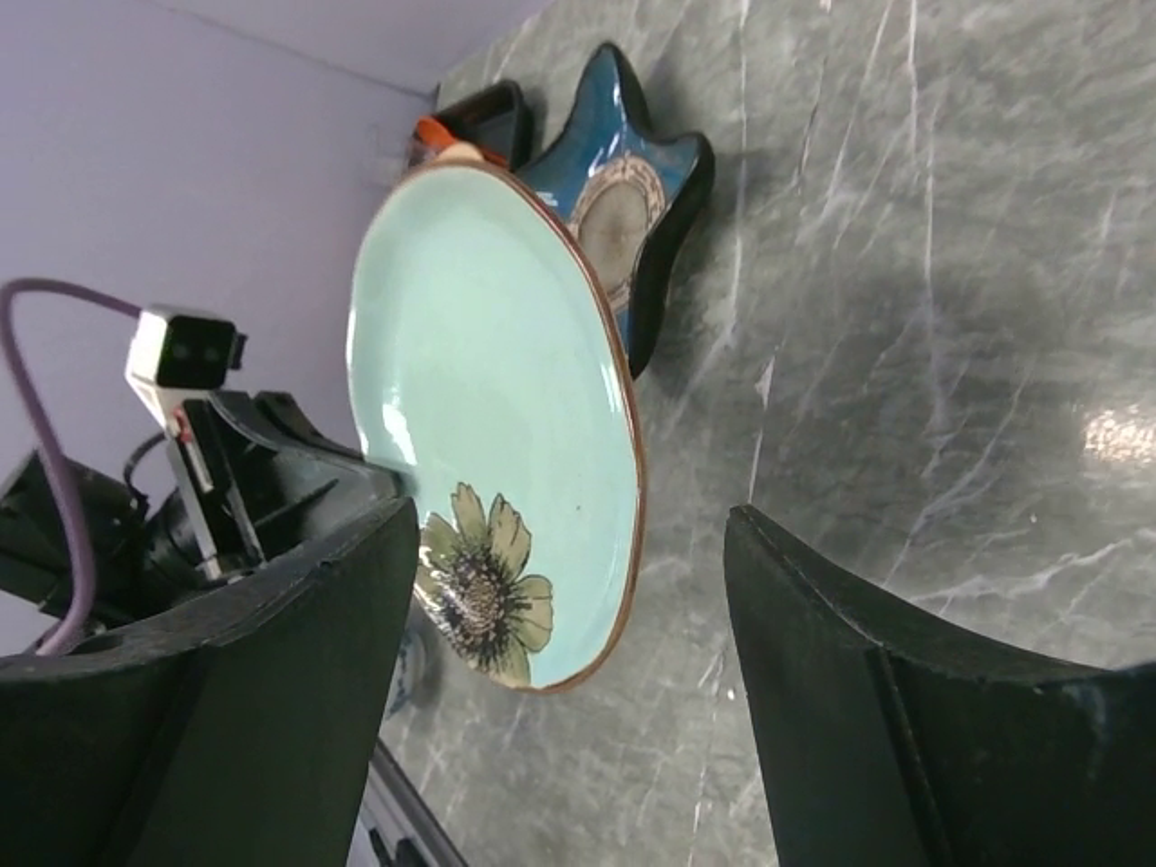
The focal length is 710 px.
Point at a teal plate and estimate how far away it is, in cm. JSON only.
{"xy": [492, 387], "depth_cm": 26.9}
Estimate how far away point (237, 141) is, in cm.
69.2
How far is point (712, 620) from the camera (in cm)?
38.0
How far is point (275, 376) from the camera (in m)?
0.739
